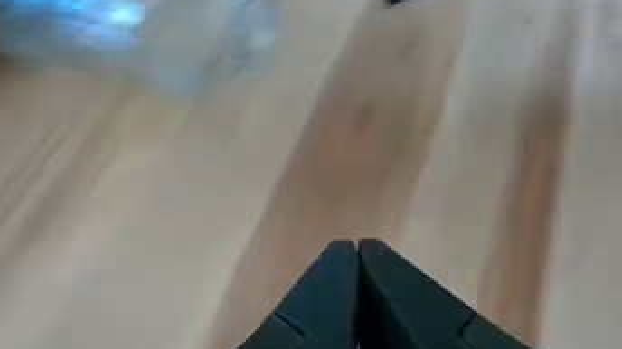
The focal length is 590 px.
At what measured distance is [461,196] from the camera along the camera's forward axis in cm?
19.2

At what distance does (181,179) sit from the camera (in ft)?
0.644

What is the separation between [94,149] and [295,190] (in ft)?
0.240

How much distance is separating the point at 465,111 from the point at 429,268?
0.067 meters

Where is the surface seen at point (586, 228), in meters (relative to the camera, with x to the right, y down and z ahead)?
(0.086, 0.017, 0.183)

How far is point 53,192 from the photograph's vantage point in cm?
19.4

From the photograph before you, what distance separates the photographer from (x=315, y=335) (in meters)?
0.068

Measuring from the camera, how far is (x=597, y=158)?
0.657 feet

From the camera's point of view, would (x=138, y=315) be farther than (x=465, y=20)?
No

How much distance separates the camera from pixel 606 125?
20.9cm

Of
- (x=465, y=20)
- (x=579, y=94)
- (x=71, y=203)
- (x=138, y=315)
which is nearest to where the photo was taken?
(x=138, y=315)

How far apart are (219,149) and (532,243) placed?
0.351 feet

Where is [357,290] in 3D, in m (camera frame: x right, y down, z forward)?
(0.006, 0.016, 0.083)

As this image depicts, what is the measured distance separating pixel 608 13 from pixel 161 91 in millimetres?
188

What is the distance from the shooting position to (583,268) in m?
0.175

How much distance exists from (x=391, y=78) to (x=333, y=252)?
138mm

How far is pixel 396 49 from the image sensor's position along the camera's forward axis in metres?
0.234

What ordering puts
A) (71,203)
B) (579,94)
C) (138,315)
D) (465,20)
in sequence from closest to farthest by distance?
(138,315) < (71,203) < (579,94) < (465,20)

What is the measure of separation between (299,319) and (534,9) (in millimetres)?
219

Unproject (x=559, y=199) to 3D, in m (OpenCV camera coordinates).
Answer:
(0.081, 0.008, 0.190)

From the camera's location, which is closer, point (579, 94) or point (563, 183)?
point (563, 183)

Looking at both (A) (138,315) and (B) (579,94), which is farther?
(B) (579,94)

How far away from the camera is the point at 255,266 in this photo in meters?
0.177
